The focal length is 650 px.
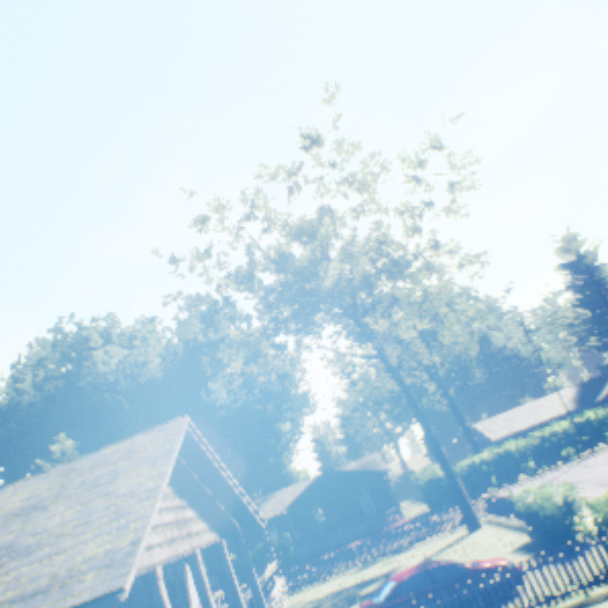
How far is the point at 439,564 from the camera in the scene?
65.3ft

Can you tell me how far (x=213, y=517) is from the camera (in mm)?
13495

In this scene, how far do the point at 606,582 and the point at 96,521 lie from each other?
14.5 metres

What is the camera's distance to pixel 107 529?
7326 mm

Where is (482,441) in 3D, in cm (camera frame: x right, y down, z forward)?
(1994, 1601, 7673)

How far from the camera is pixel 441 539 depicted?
37449mm

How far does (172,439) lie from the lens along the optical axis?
10.4 meters

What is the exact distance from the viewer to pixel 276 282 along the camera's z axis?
4157cm

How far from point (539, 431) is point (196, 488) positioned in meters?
48.6

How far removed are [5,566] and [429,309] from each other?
70682mm

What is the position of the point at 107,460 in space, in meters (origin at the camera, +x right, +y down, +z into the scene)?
(-3.36, 2.66, 10.69)

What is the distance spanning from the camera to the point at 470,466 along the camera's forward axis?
5530cm

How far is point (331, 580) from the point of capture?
37.8 metres

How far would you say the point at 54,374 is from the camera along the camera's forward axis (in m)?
75.5

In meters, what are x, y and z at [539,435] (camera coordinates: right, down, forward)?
(19.12, 11.06, 55.88)

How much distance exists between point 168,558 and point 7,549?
7.75 ft
